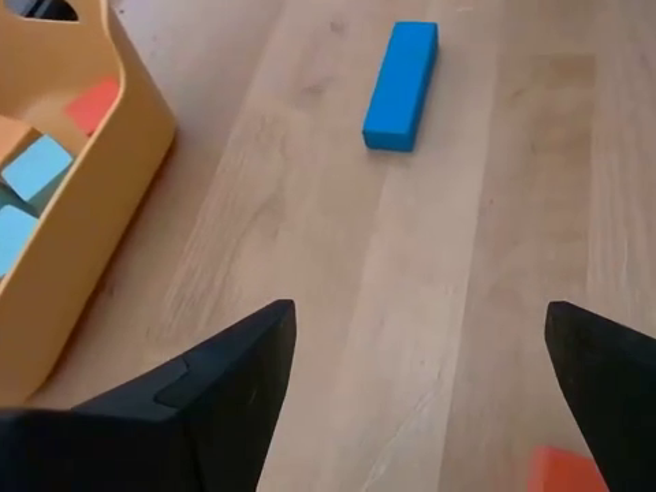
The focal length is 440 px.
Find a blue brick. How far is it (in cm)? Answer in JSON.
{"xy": [412, 49], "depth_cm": 23.2}
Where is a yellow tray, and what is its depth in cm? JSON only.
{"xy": [23, 62], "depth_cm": 25.3}
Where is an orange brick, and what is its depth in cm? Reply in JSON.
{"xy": [8, 134], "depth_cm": 22.9}
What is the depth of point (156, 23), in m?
0.301
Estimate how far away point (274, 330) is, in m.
0.089
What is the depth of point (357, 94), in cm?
24.5
